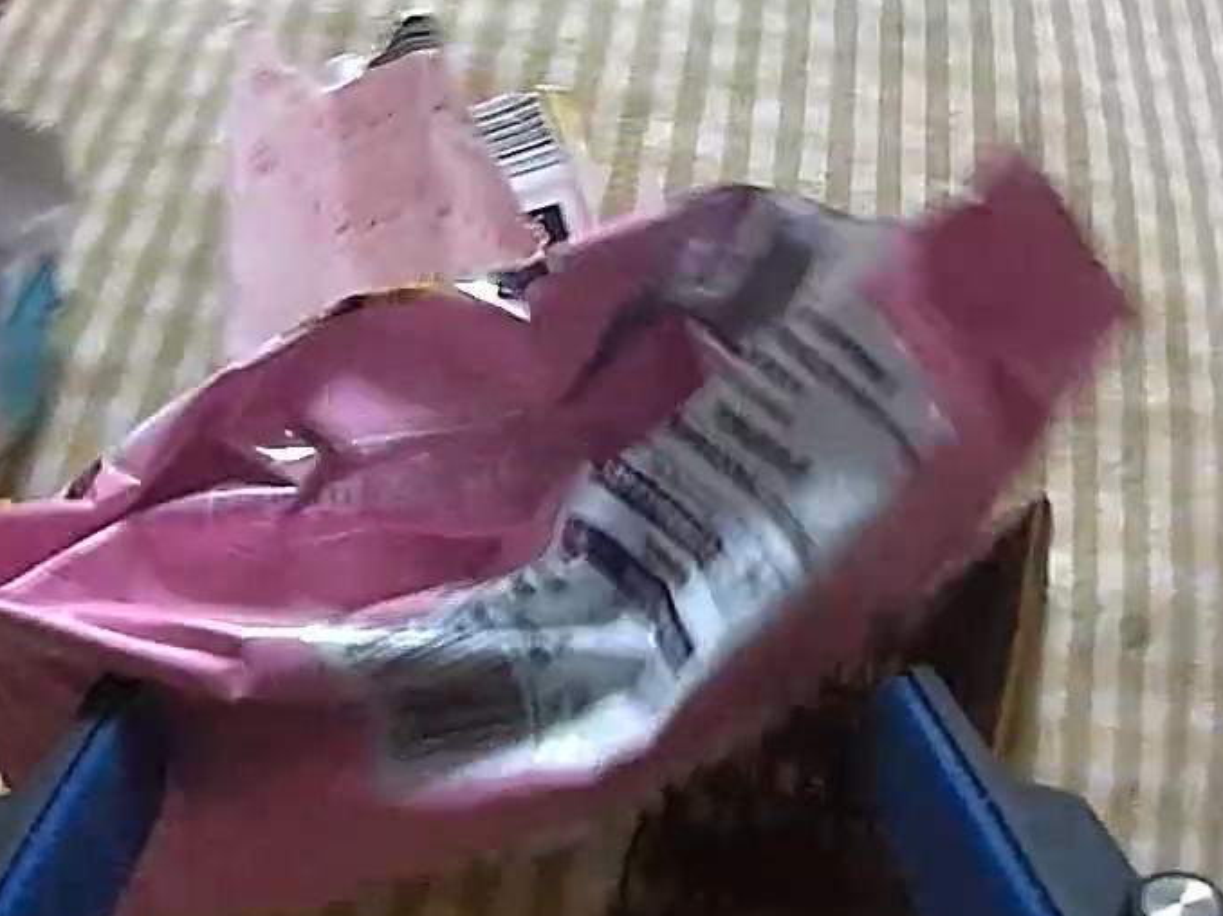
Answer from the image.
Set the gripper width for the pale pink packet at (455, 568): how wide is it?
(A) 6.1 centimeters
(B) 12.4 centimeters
(A)

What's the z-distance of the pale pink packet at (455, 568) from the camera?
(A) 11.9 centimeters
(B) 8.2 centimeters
(A)

